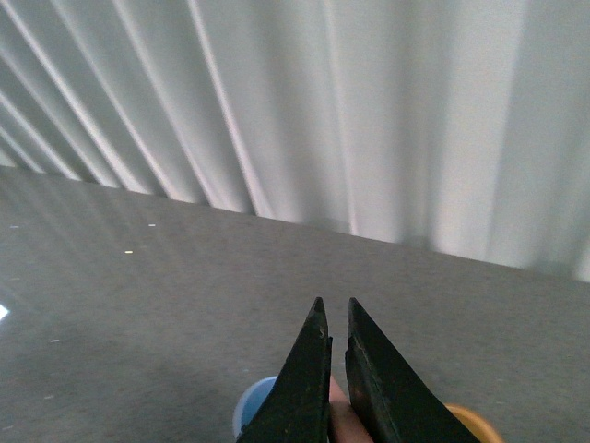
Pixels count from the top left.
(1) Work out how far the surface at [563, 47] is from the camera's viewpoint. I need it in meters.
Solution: 0.327
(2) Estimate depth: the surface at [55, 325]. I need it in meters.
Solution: 0.633
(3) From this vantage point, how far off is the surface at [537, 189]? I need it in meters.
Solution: 0.440
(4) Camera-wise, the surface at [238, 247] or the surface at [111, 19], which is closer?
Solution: surface at [111, 19]
